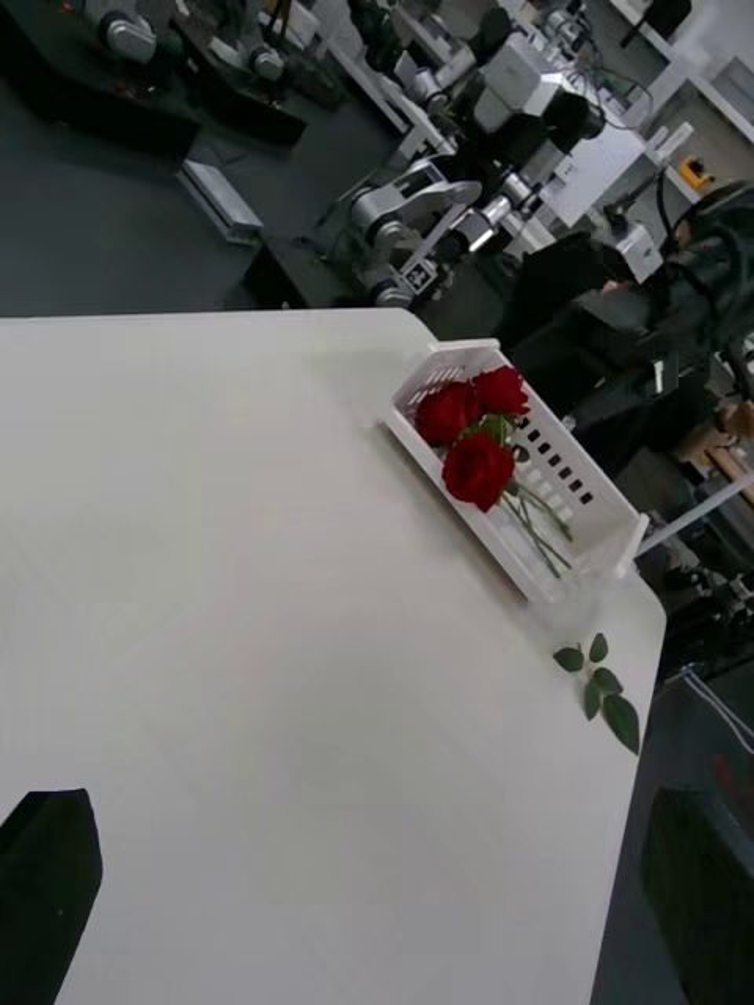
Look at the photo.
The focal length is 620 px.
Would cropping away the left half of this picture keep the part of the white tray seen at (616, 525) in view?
yes
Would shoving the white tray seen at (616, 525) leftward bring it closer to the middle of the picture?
yes
